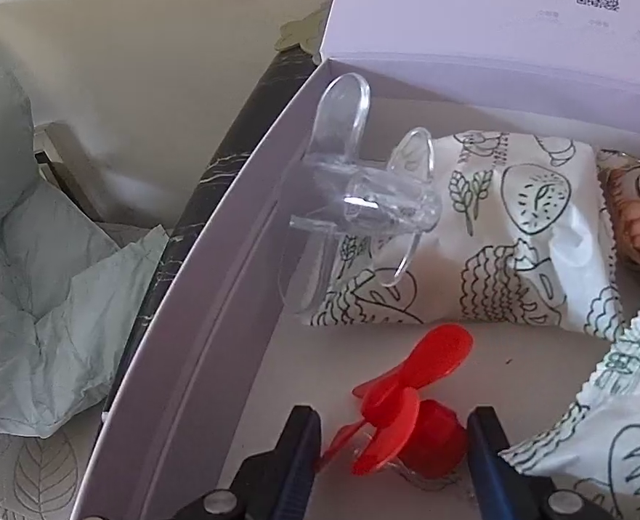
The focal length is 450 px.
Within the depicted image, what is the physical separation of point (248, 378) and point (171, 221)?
0.64 meters

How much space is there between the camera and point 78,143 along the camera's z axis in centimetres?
61.2

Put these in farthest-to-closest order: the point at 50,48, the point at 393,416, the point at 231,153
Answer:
the point at 50,48 > the point at 231,153 > the point at 393,416

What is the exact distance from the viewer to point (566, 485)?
2.96 inches

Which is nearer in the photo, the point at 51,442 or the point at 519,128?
the point at 519,128

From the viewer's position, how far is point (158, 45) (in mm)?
467

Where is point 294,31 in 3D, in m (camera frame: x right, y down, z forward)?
(-0.028, -0.193, 0.343)

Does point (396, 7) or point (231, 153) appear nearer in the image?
point (396, 7)

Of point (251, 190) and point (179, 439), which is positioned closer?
point (179, 439)

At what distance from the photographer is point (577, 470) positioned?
7.4 centimetres

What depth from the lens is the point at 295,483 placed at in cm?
8.7

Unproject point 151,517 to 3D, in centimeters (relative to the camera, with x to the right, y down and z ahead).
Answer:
(-4.7, 6.4, 9.6)

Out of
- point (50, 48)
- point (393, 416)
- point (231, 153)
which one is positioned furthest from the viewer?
point (50, 48)

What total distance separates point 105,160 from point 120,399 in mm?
648

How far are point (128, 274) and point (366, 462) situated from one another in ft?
1.59

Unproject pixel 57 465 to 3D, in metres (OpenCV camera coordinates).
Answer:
(-0.326, 0.231, 0.426)

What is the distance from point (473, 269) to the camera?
0.394 ft

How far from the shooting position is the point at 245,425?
13.7 cm

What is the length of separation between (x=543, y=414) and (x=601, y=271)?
0.05 meters

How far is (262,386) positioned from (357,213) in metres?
0.07

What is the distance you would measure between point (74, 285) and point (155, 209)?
239 mm

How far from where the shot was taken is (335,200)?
5.22 inches

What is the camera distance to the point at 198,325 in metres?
0.12
